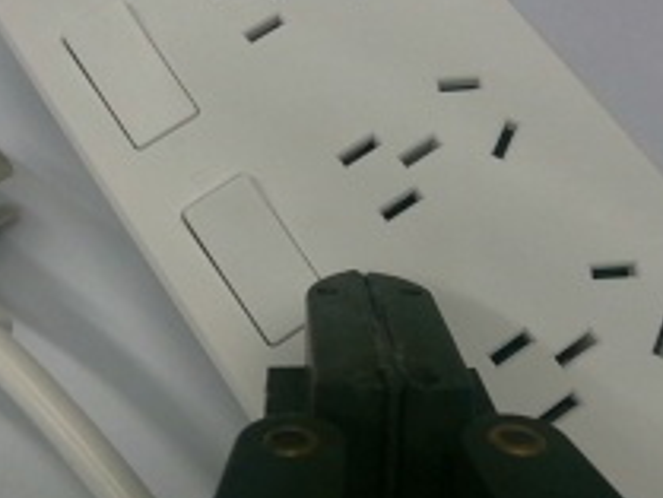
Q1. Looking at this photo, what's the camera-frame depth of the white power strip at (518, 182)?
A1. The camera is 12.7 centimetres from the white power strip at (518, 182).

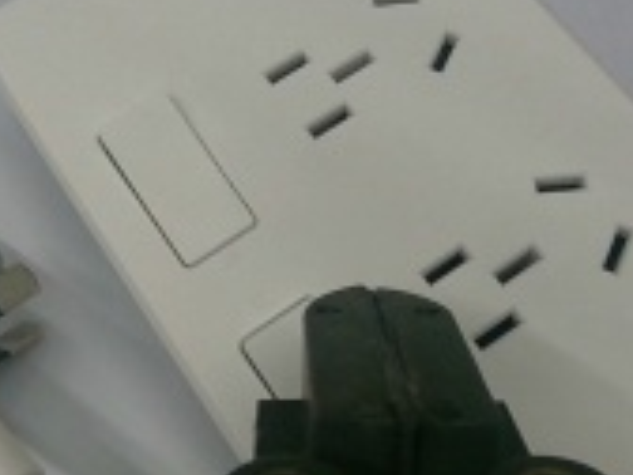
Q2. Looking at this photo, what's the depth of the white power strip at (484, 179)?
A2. The camera is 13.4 centimetres from the white power strip at (484, 179).

